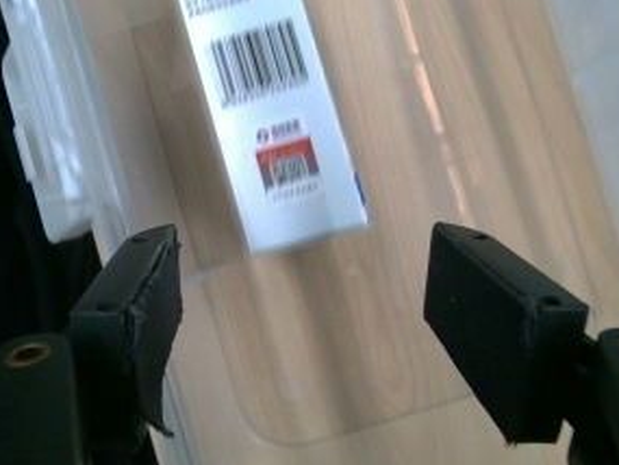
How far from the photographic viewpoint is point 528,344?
72 millimetres

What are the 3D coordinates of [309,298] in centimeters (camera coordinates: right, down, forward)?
(0.0, 3.1, 22.3)

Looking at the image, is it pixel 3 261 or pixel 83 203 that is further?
pixel 3 261

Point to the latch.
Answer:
(44, 146)

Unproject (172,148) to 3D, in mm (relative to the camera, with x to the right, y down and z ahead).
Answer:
(-65, -40, 218)

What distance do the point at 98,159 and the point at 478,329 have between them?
10.4 centimetres

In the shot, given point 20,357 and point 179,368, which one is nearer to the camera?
point 20,357

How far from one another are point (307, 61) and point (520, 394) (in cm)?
9.9

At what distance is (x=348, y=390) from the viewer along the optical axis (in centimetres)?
22.4

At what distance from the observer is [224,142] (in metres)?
0.132

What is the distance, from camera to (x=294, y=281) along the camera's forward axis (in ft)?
0.729

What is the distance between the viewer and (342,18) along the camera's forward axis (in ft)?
0.743

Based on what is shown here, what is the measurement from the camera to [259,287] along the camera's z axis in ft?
0.724

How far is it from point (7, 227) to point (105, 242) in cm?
12.5

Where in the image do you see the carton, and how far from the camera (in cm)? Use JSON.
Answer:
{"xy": [272, 105], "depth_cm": 13.3}

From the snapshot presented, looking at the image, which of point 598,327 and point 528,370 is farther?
point 598,327

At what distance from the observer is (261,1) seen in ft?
0.436

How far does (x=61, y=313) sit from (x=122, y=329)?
18.8cm

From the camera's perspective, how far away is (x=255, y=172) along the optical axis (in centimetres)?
13.2
